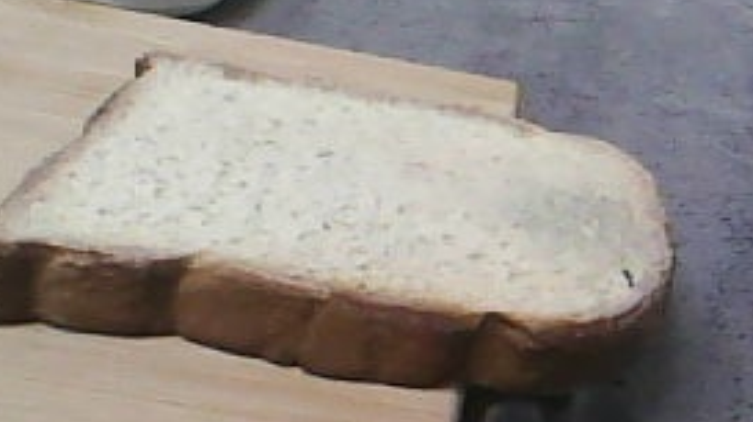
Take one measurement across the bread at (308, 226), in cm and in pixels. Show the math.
True span ≈ 13.5 cm
Endpoints: (23, 182), (669, 282)
Span in pixels = √((669 − 23)² + (282 − 182)²) = 654 px
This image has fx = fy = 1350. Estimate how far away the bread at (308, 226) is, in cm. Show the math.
Distance = focal length × true span / span in pixels = 1350 × 13.5 / 654 = 27.9 cm
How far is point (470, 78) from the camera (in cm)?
42.6
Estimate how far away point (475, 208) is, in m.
0.305
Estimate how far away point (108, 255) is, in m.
0.258
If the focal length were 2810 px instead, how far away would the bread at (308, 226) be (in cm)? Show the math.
Distance = focal length × true span / span in pixels = 2810 × 13.5 / 654 = 58.0 cm
